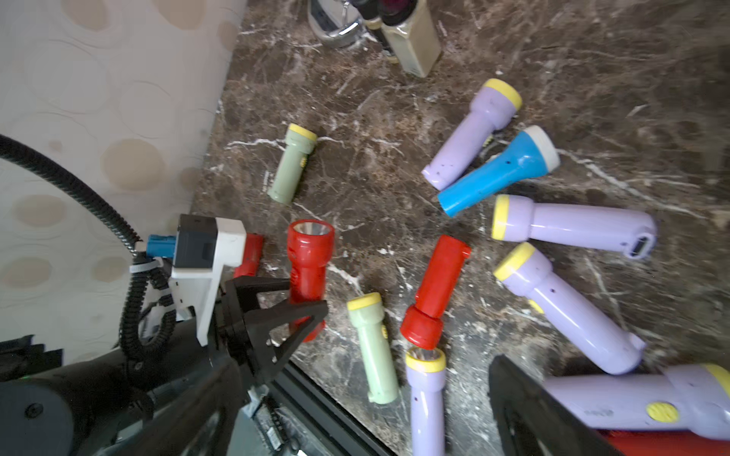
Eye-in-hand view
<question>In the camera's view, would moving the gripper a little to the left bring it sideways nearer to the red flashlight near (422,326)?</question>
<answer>no</answer>
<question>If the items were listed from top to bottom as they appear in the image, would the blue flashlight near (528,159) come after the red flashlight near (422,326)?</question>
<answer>no</answer>
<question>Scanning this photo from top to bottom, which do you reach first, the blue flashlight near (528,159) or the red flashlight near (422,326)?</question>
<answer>the blue flashlight</answer>
